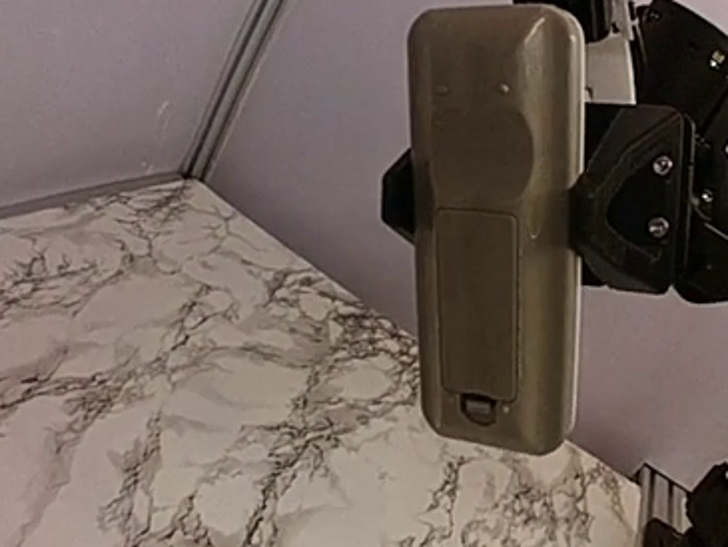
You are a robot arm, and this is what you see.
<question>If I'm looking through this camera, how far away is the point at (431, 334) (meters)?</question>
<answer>0.193 meters</answer>
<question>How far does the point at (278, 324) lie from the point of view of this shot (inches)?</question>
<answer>27.7 inches</answer>
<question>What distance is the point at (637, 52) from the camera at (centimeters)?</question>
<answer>28.5 centimeters</answer>
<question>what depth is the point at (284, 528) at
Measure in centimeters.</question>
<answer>47.8 centimeters</answer>
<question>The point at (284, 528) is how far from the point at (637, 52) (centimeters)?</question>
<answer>39.7 centimeters</answer>
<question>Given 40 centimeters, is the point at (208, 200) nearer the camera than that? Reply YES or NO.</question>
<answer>NO</answer>
